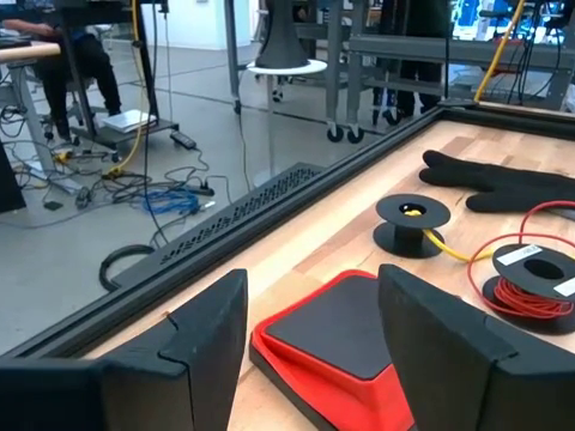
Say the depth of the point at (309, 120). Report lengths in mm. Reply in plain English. Measured from the camera, the point at (309, 120) is 3278 millimeters away.
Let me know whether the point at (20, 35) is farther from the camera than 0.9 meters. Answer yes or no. yes
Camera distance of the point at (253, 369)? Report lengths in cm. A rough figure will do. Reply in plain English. Along the camera's viewing axis, the point at (253, 369) is 25 centimeters out.
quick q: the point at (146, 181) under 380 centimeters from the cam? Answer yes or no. yes
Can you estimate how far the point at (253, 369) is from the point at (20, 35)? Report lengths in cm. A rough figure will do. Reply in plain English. The point at (20, 35) and the point at (253, 369) are 248 centimeters apart.
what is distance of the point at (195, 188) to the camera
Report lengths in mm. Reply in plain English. The camera sees the point at (195, 188) at a depth of 2157 millimeters.
